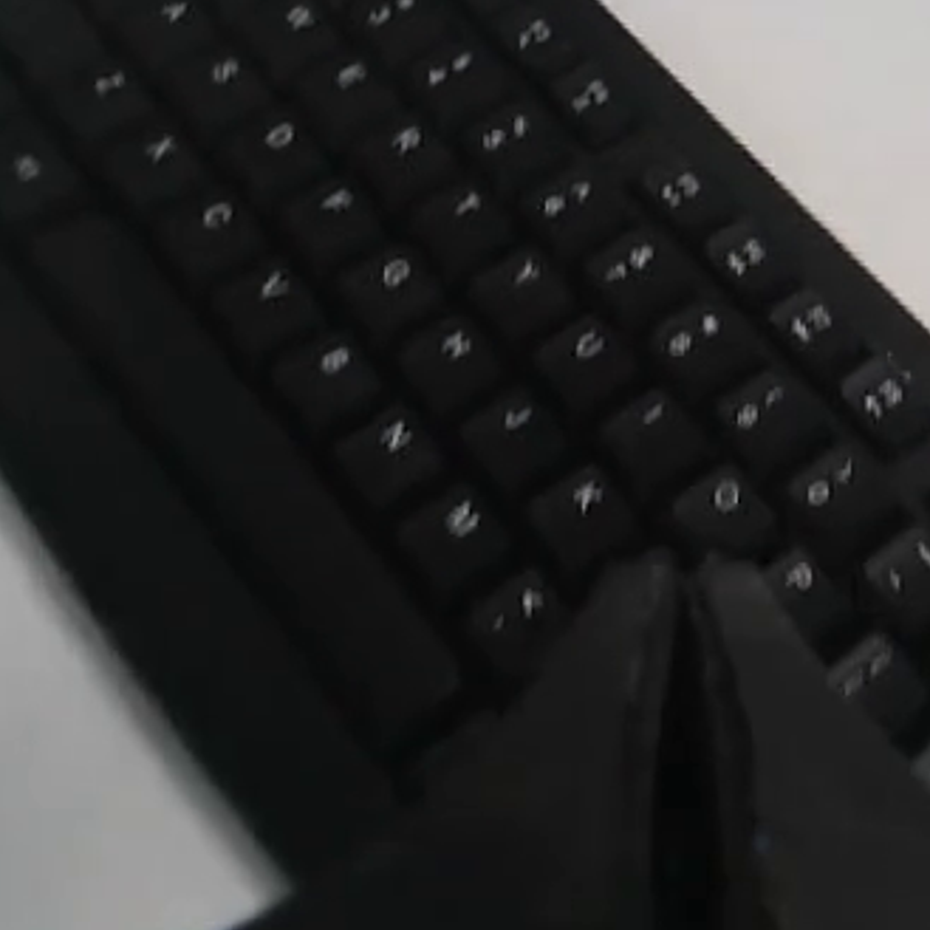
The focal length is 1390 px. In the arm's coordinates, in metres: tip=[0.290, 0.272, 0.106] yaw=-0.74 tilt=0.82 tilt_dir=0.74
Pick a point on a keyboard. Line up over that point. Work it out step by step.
Keyboard: pixel (351, 295)
Spot straight below the gripper: (581, 884)
Error right in the picture: about -0.045 m
Error up in the picture: about 0.095 m
Picture right, in the arm's axes = (cos(yaw), sin(yaw)) = (cos(-0.74), sin(-0.74)) = (0.738, -0.674)
Picture up, in the arm's axes = (-sin(yaw), cos(yaw)) = (0.674, 0.738)
Move = error right * picture right + error up * picture up = -0.045 * (0.738, -0.674) + 0.095 * (0.674, 0.738) = (0.031, 0.100) m
Goal = tip + move = (0.290, 0.272) + (0.031, 0.100) = (0.321, 0.372) m
Length of the move = sqrt(0.031^2 + 0.100^2) = 0.105 m
Lined up to begin with (within 0.02 m)? 0.105 >= 0.02, so no
